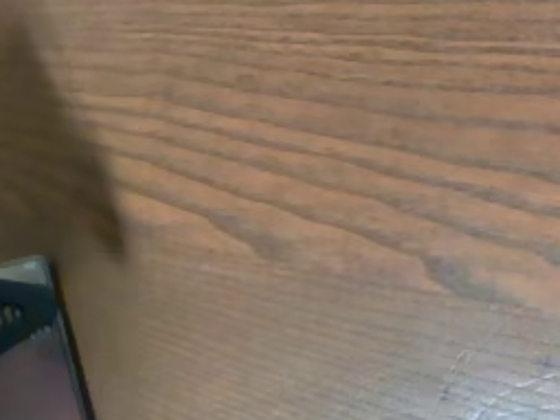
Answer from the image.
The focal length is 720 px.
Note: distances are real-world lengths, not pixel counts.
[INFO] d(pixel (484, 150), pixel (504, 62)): 1.3 inches
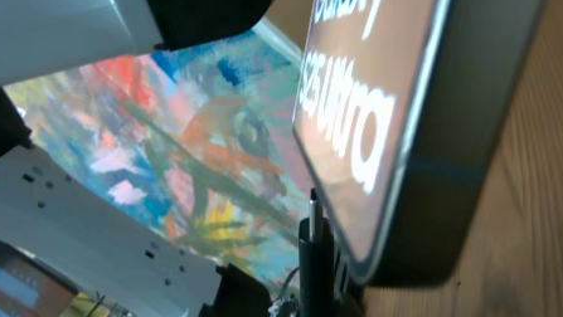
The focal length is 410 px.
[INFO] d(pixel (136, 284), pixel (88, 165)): 42.6 inches
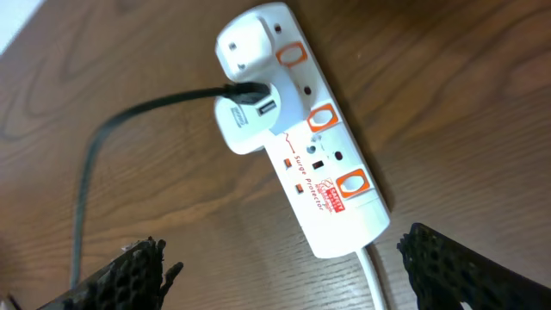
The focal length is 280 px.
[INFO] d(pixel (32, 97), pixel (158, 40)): 10.3 inches
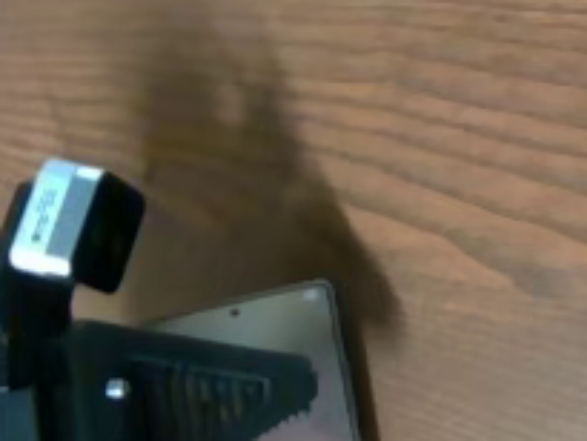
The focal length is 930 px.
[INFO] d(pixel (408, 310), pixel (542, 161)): 3.1 inches
